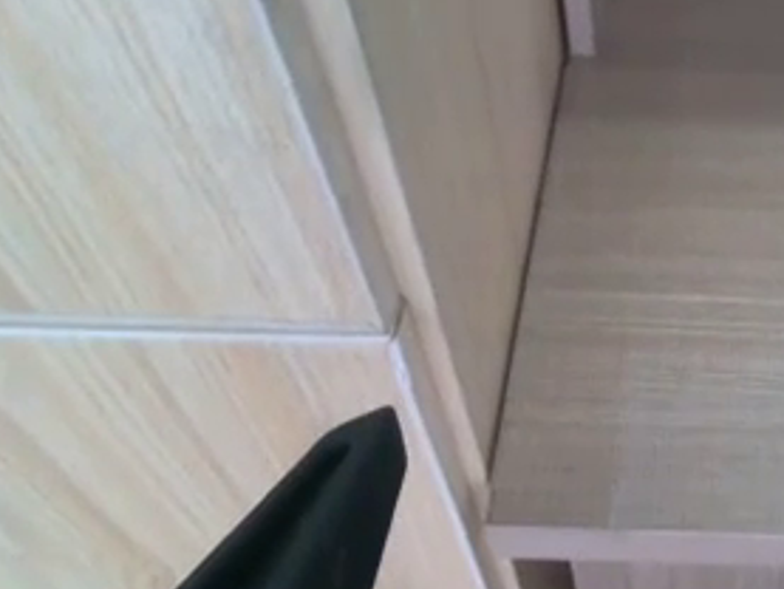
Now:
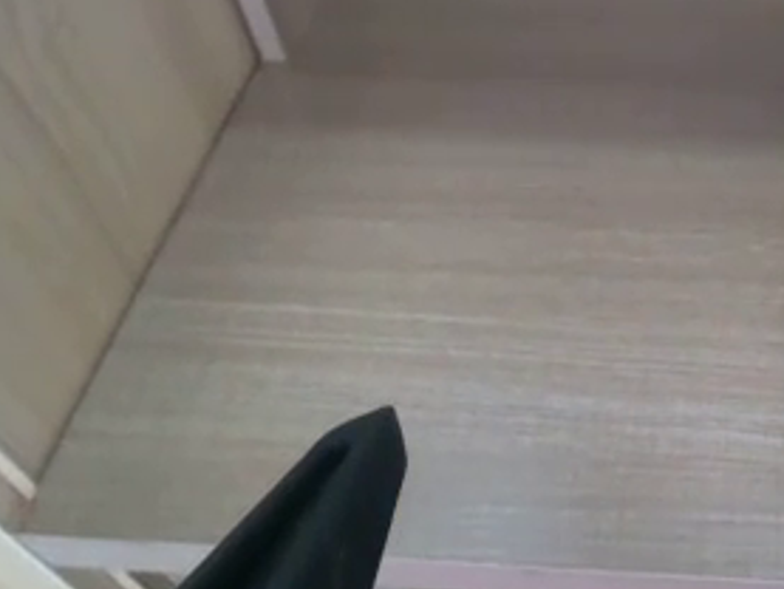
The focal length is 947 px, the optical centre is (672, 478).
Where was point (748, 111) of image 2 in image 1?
out of view
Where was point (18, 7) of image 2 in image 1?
[488, 1]
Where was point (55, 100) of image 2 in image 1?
[498, 93]
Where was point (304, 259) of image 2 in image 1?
[680, 249]
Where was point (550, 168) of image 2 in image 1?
out of view
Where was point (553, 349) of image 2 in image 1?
out of view
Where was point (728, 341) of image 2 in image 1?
out of view
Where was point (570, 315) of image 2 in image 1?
out of view
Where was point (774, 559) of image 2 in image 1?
out of view
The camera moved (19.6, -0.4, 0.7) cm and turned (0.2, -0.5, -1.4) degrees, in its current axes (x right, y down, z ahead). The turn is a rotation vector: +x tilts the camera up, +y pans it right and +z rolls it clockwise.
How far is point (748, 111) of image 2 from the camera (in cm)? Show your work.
Same point in image 1: out of view, so can't triangulate
Estimated depth: about 54.6 cm
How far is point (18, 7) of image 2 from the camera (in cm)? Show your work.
Same point in image 1: (488, 1)
Lens distortion: too large to triangulate
Estimated depth: about 37.5 cm
